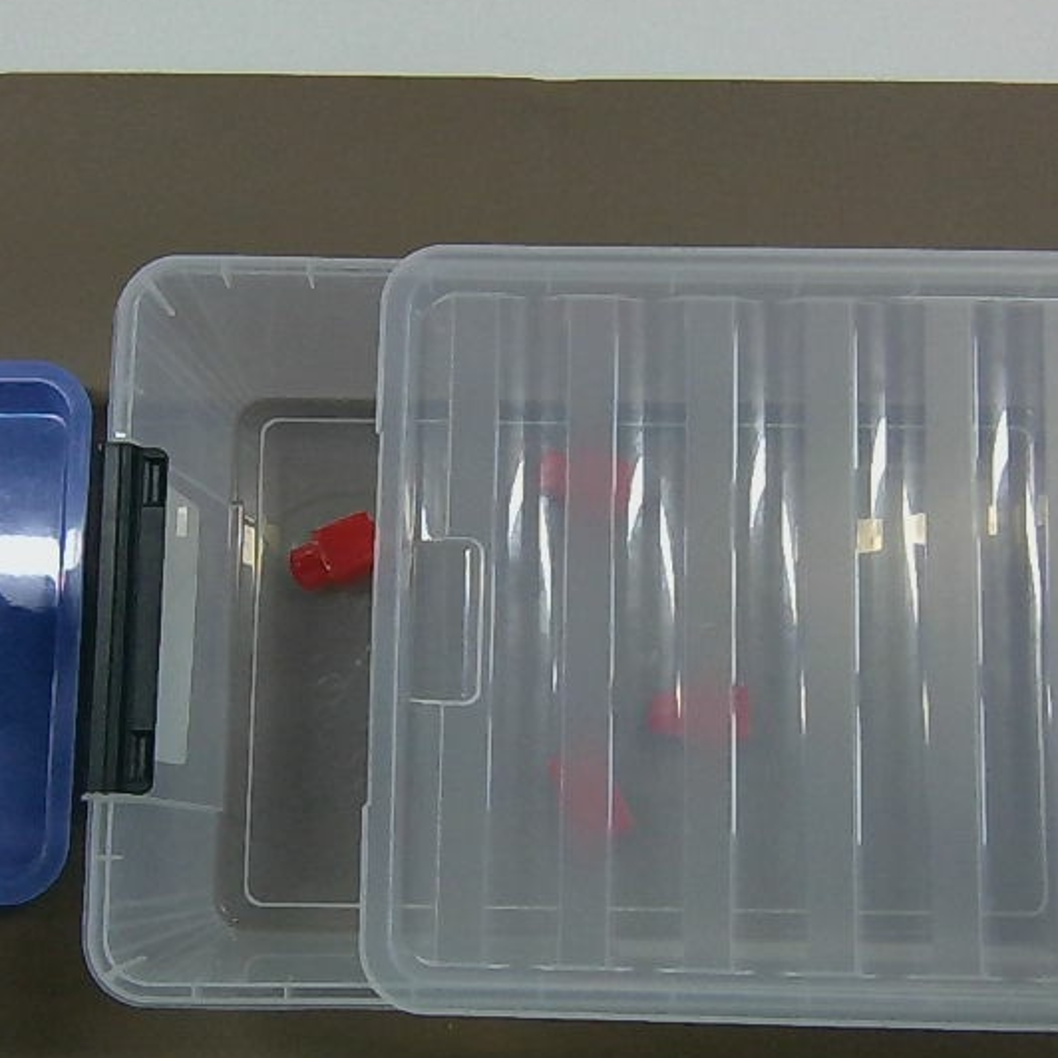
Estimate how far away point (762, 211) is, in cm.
88.9
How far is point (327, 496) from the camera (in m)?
0.869
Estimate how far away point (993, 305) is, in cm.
70.2
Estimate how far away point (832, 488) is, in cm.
69.1
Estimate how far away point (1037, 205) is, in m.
0.889
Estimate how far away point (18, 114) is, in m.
0.892
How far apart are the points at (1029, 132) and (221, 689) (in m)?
0.636
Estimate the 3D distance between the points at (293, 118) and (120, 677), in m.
0.421
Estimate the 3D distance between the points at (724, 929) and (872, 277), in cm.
34.0
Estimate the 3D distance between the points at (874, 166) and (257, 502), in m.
0.457
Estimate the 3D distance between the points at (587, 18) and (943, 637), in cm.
50.4
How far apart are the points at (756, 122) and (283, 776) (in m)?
0.523
